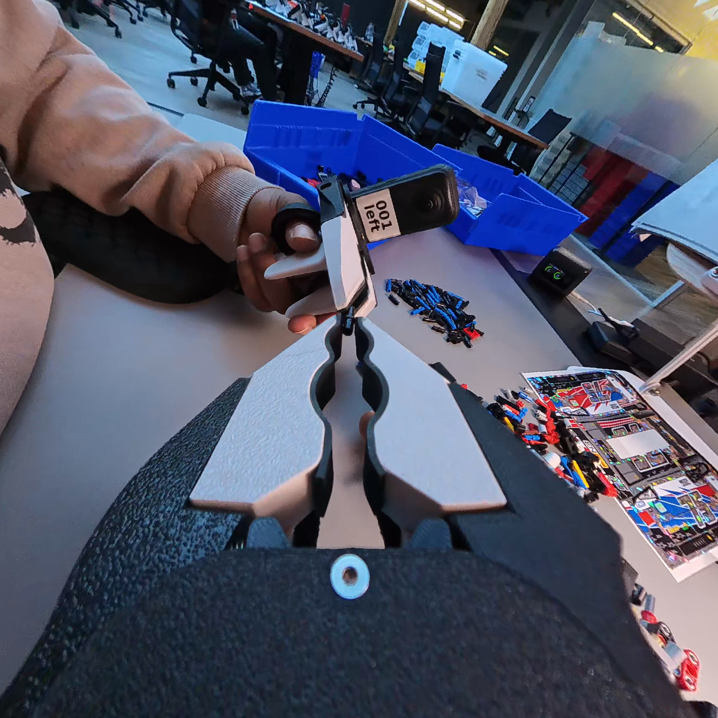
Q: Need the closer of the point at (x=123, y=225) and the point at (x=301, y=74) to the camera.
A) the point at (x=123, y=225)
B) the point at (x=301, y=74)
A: A) the point at (x=123, y=225)
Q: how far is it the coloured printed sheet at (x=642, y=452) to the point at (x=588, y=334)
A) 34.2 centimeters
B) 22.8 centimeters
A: B) 22.8 centimeters
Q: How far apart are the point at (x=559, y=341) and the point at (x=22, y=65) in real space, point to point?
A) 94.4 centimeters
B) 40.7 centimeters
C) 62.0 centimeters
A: C) 62.0 centimeters
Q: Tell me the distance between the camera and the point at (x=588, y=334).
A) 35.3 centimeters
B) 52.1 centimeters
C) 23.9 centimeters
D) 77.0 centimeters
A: B) 52.1 centimeters
